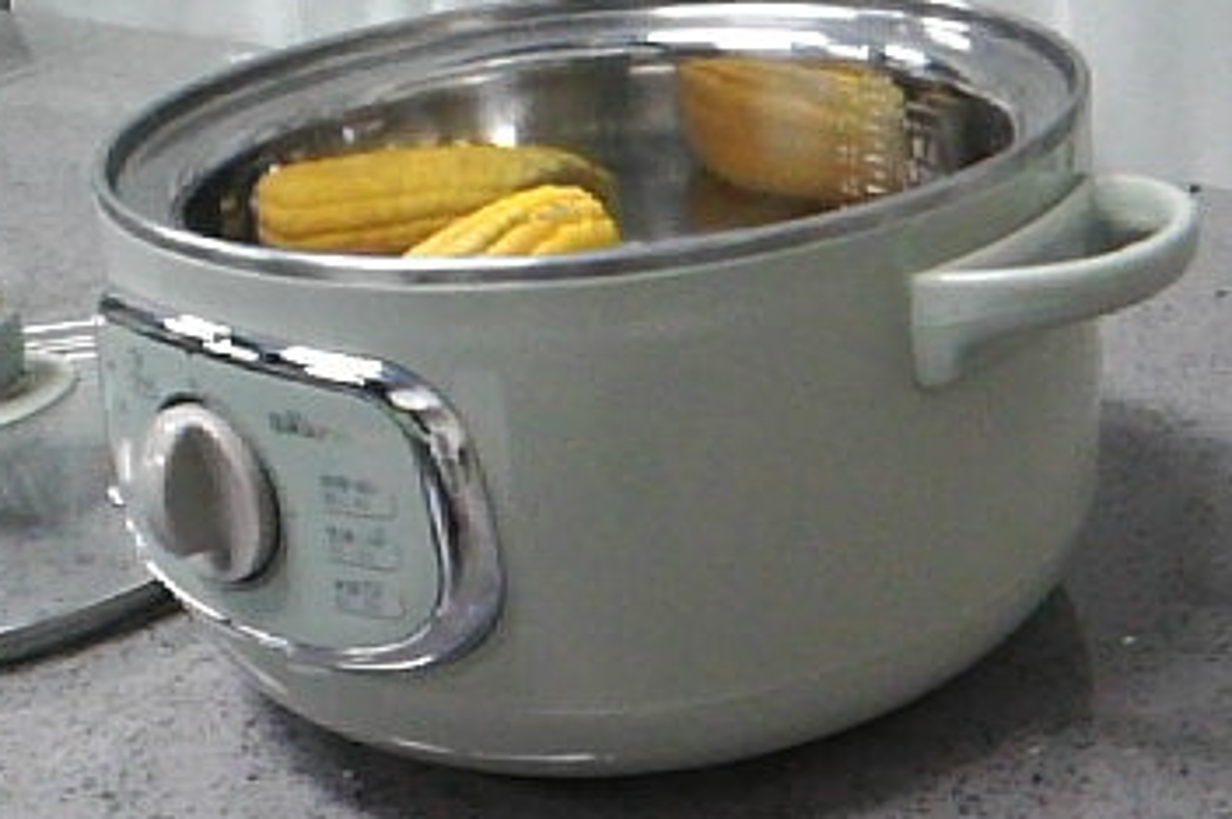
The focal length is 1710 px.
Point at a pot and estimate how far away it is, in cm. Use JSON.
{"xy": [677, 498], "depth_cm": 34.4}
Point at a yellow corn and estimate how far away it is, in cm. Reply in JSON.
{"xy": [551, 218], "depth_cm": 47.7}
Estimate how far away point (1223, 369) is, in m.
0.577
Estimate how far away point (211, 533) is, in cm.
36.6
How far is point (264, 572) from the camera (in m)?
0.365
